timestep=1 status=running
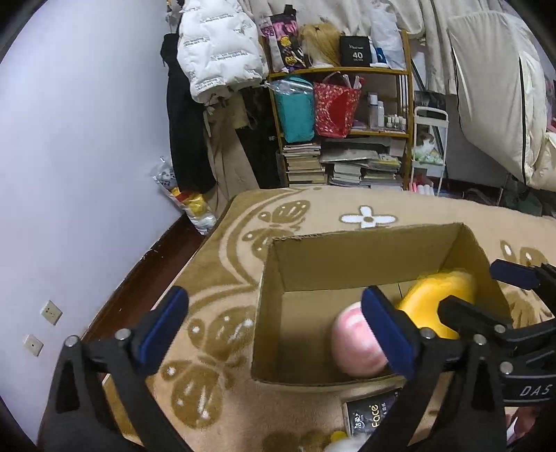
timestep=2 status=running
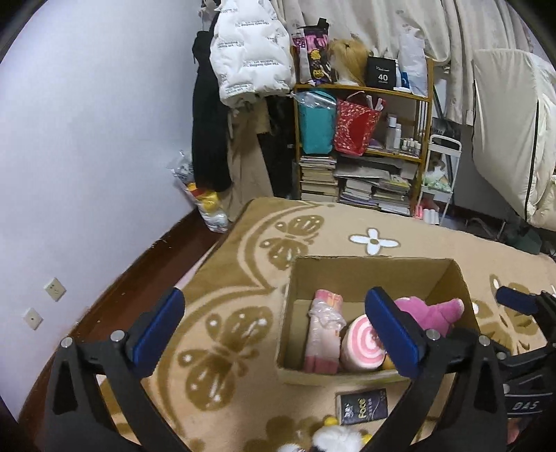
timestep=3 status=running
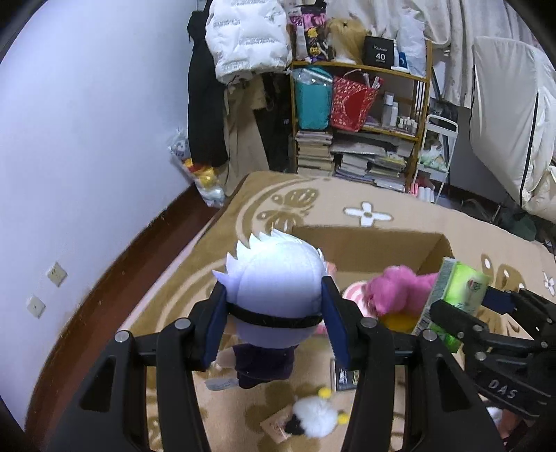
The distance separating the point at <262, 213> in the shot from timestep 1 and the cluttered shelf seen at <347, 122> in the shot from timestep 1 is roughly 0.667 metres.
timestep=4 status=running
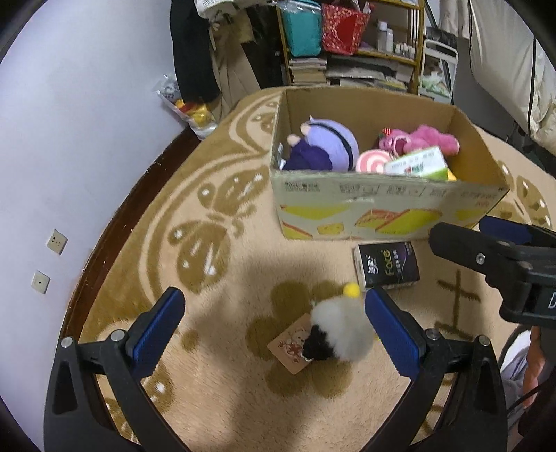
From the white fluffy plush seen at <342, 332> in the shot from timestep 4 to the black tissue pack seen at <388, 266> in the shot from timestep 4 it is 0.083 metres.
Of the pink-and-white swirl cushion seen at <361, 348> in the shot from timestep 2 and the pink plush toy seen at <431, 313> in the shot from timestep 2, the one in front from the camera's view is the pink plush toy.
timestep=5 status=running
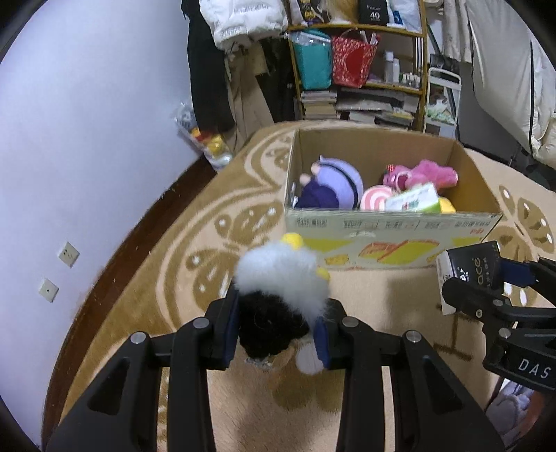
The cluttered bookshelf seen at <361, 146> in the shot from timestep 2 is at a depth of 0.911 metres.
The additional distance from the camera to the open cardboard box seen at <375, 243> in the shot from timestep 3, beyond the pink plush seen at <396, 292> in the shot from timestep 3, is 0.072 metres.
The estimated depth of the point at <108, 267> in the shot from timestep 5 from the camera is 0.813 metres.
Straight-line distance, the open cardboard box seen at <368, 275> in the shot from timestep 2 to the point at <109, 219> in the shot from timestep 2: 1.034 metres.
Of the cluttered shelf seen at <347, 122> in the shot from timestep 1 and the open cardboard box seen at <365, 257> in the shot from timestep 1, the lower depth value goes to the open cardboard box.
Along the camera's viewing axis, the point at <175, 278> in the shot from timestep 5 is 0.287 metres out.
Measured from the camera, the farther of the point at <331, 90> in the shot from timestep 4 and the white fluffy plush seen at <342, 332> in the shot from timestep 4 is the point at <331, 90> in the shot from timestep 4.
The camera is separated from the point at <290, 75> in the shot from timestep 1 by 0.825 metres.
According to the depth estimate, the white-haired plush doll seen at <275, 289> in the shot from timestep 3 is 0.104 metres from the camera.
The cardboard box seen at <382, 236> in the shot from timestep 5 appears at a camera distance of 0.185 metres.
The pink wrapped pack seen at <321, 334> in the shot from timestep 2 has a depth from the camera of 0.252 metres.
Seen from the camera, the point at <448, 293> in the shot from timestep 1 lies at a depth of 0.139 metres.
